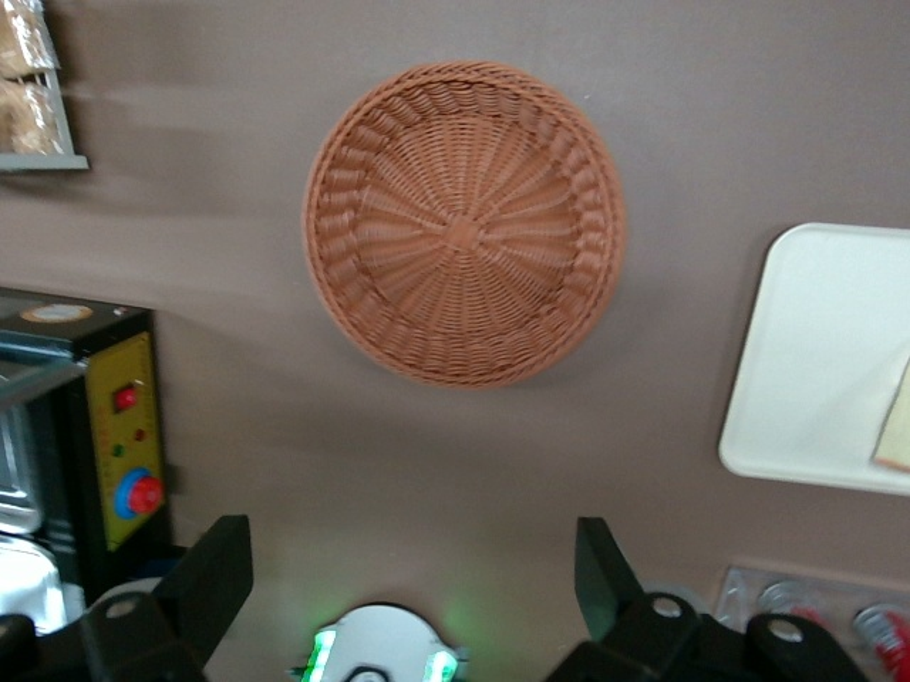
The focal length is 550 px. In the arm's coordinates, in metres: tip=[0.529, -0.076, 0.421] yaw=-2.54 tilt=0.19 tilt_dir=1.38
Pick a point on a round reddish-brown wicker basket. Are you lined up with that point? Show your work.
Round reddish-brown wicker basket: pixel (465, 216)
Going straight down, the gripper lands at: (500, 279)
Offset right in the image ~ -0.035 m
Offset up in the image ~ 0.062 m
Image right, in the arm's axes = (cos(yaw), sin(yaw)) = (cos(-2.54), sin(-2.54)) = (-0.824, -0.566)
Image up, in the arm's axes = (-sin(yaw), cos(yaw)) = (0.566, -0.824)
Move = offset right * image right + offset up * image up = -0.035 * (-0.824, -0.566) + 0.062 * (0.566, -0.824) = (0.064, -0.031) m
Goal = tip + move = (0.529, -0.076) + (0.064, -0.031) = (0.593, -0.107) m
Length of the move = sqrt(0.064**2 + (-0.031)**2) = 0.071 m
Lined up (within 0.02 m)? 0.071 >= 0.02, so no
